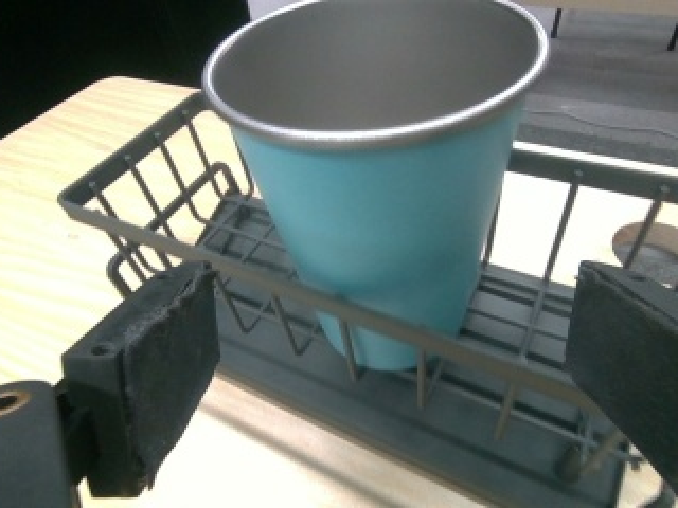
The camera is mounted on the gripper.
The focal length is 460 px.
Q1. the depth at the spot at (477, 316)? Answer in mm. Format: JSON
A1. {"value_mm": 205}

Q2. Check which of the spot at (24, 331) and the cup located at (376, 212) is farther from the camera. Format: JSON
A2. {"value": "spot at (24, 331)"}

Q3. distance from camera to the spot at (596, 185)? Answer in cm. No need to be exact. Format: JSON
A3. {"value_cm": 16}

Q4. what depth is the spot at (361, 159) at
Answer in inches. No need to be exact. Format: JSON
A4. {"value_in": 4}

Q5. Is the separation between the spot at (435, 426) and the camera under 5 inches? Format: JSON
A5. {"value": false}

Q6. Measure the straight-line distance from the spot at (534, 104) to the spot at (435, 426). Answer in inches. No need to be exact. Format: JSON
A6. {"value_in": 59}

